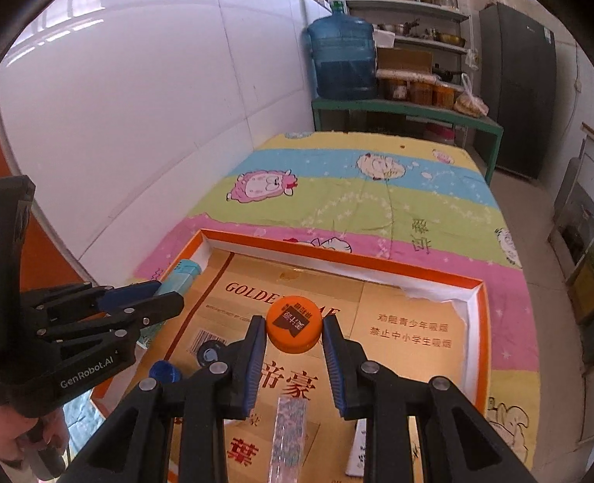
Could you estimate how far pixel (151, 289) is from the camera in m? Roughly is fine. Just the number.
0.16
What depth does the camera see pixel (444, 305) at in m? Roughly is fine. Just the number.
0.18
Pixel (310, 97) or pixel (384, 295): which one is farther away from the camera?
pixel (310, 97)
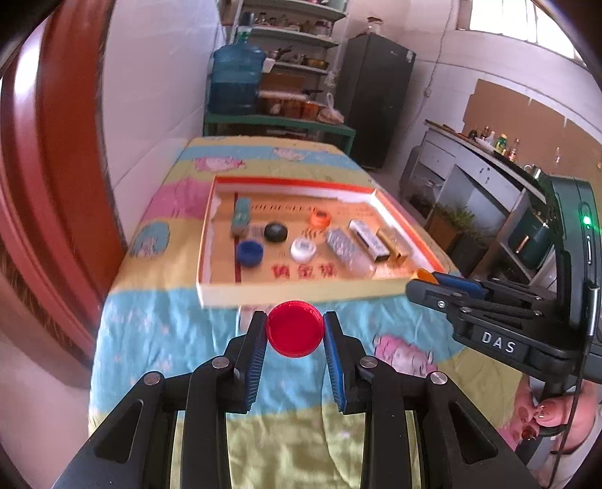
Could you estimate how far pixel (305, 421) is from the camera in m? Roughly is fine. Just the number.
0.15
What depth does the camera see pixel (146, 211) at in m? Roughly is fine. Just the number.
0.30
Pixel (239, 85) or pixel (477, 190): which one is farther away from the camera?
pixel (477, 190)
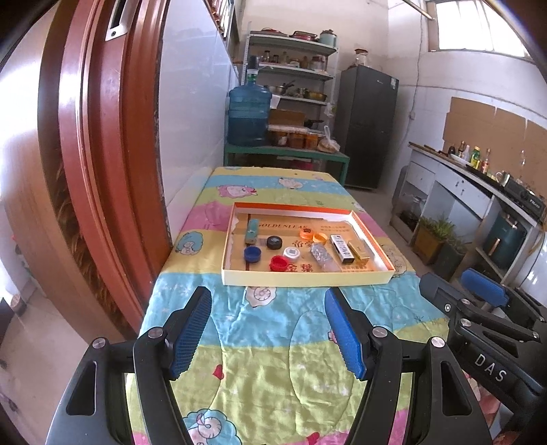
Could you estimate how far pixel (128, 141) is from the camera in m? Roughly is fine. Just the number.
0.20
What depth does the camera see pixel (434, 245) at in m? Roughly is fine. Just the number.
1.13
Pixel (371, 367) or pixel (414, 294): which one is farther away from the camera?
pixel (414, 294)
